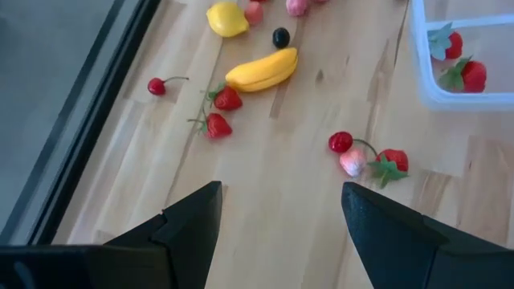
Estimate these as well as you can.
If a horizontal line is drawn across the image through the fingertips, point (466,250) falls below it.
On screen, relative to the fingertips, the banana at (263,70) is higher.
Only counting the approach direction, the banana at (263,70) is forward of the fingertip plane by 22.7 cm.
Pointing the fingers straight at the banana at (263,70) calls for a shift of 0.6 cm left and 3.5 cm up.
